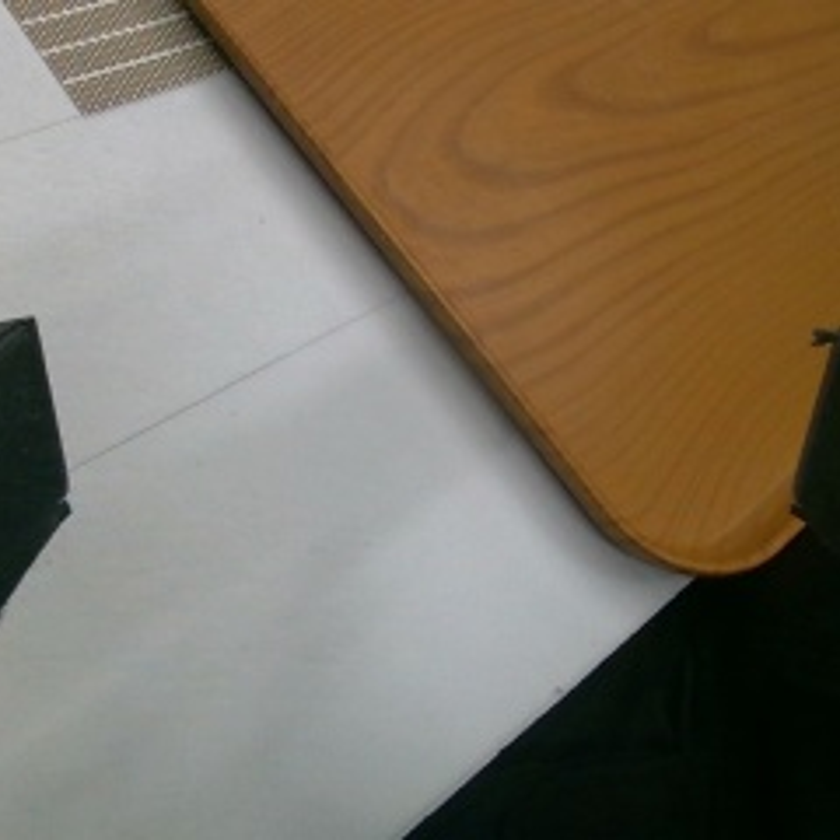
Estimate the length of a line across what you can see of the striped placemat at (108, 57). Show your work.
True size: about 5.1 cm
Opposite edges: (43, 57), (222, 57)
Size in pixels = 222 - 43 = 179 px
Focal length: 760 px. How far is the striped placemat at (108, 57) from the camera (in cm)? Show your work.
Distance from the camera = focal length * true size / size in pixels = 760 * 5.1 / 179 = 21.7 cm
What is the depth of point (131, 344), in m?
0.188
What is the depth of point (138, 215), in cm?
20.3
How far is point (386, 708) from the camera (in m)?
0.167
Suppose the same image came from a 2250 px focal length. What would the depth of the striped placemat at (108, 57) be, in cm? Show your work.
Distance from the camera = focal length * true size / size in pixels = 2250 * 5.1 / 179 = 64.1 cm
